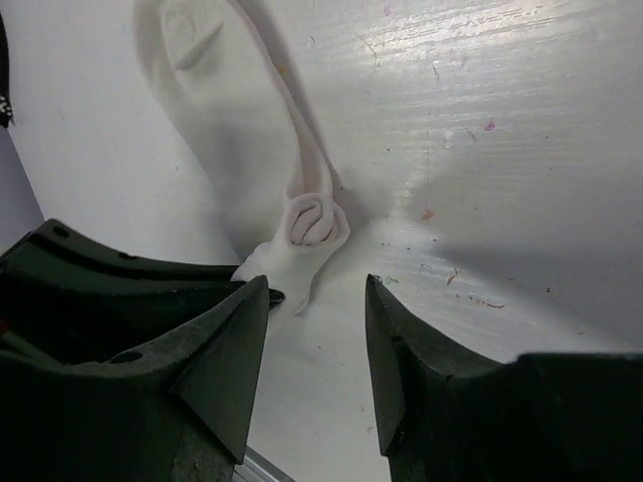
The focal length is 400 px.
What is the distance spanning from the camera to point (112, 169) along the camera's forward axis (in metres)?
0.35

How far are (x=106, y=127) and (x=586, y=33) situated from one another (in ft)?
1.10

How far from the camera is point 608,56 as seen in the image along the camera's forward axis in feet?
0.34

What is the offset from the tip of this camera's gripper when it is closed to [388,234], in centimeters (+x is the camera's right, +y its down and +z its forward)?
(3.1, -2.0, 2.4)

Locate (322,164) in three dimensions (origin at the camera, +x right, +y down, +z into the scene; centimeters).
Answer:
(-0.4, -3.4, 18.1)

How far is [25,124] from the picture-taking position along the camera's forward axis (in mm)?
466

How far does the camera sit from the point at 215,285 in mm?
200

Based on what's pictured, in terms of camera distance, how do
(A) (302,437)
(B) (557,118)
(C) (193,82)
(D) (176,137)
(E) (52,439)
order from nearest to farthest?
(E) (52,439) < (B) (557,118) < (C) (193,82) < (D) (176,137) < (A) (302,437)

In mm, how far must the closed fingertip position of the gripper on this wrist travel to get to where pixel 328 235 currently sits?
35

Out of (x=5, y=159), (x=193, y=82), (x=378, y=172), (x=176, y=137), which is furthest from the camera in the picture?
(x=5, y=159)

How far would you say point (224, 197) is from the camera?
24.6 cm

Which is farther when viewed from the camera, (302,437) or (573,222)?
(302,437)

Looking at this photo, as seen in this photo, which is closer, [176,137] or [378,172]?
[378,172]

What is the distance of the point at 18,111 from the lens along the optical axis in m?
0.47

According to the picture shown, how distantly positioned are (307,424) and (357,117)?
219mm

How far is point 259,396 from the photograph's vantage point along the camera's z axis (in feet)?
1.04

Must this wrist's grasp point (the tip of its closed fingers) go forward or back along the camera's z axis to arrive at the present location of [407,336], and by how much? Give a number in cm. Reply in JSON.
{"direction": "back", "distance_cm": 6.0}

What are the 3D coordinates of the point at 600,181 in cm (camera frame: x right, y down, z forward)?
(8.0, -1.7, 11.6)

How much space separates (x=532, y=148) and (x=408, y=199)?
1.98 inches

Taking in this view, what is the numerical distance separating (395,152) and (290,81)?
2.40 inches

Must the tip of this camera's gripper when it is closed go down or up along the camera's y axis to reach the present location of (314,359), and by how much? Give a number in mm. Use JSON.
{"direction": "down", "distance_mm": 57}

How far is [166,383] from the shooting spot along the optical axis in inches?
2.41

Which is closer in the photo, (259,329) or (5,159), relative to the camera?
(259,329)

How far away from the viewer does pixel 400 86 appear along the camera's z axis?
0.478 ft

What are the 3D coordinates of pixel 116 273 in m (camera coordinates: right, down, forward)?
(-0.105, 0.017, 0.193)

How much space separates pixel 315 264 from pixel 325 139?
59 millimetres

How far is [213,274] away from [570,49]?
0.584 ft
